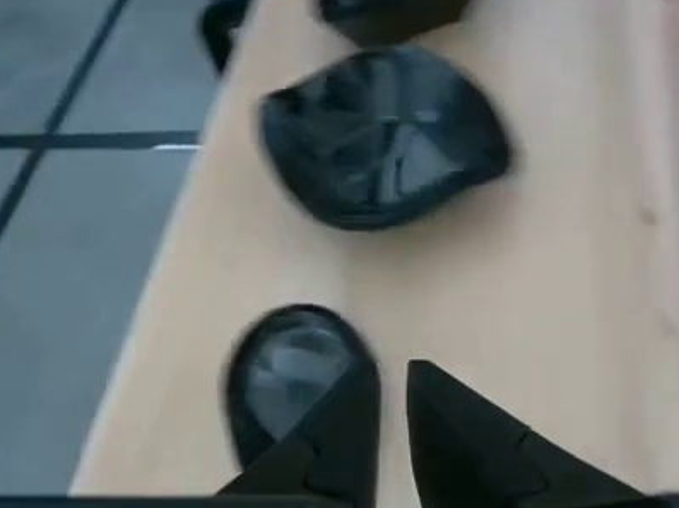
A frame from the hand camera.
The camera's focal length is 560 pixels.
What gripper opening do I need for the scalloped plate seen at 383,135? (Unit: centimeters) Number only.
8.4
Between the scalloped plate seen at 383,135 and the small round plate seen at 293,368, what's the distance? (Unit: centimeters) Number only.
10.1
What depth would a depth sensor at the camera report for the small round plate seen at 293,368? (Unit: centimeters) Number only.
19.3
